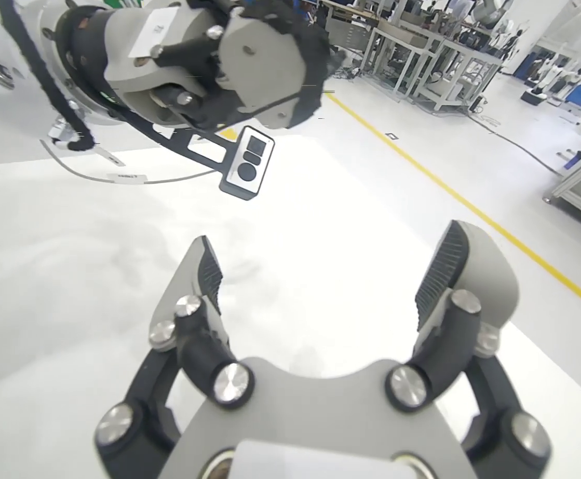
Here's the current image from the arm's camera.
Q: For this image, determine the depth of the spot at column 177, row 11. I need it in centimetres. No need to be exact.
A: About 13 centimetres from the camera.
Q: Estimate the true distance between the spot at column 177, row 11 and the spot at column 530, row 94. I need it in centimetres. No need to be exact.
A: Best guess: 717 centimetres.
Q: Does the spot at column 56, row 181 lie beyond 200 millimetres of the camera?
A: Yes.
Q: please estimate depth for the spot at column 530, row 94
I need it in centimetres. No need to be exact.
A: Roughly 405 centimetres.
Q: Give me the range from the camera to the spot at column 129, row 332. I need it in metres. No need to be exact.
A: That's 0.25 metres.
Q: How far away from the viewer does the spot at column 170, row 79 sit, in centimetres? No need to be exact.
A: Somewhere near 13 centimetres.
